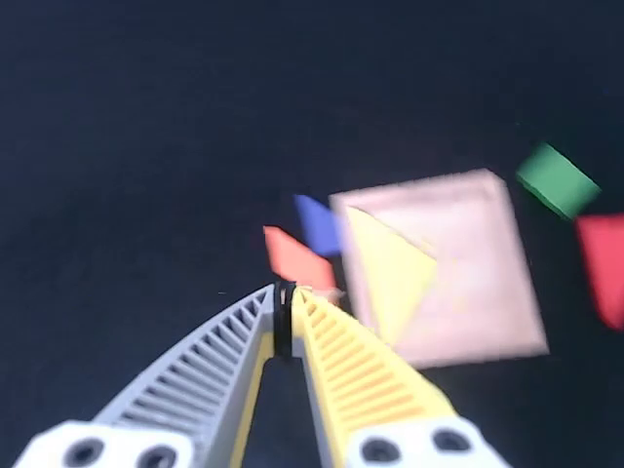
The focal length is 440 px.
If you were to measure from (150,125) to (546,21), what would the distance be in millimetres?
334

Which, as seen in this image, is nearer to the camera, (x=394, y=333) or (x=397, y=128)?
(x=394, y=333)

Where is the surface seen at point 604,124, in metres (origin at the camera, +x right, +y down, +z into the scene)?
(0.231, -0.079, 0.338)

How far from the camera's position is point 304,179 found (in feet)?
1.124

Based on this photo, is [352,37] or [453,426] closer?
[453,426]

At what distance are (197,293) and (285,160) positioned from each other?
0.399 ft

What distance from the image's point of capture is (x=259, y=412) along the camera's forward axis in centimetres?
29.9

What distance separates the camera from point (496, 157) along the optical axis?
0.337 meters

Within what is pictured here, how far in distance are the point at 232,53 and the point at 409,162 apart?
6.90 inches

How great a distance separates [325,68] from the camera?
36.6 centimetres

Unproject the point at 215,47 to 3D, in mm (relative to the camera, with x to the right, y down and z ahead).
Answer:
(-73, -154, 378)

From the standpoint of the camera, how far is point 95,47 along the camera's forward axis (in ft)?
1.266

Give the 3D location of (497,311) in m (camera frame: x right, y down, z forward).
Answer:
(0.136, 0.057, 0.308)

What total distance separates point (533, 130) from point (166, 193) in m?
0.287

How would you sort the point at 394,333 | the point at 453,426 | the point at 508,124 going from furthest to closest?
the point at 508,124 > the point at 394,333 > the point at 453,426

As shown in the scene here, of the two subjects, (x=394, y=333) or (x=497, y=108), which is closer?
(x=394, y=333)

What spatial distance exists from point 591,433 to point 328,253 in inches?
8.13

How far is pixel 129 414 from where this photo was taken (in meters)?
0.081

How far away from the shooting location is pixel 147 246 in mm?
336

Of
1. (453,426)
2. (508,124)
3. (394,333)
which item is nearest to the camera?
(453,426)

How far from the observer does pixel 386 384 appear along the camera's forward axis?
92mm

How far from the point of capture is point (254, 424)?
297 mm

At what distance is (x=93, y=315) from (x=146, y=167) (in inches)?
4.70
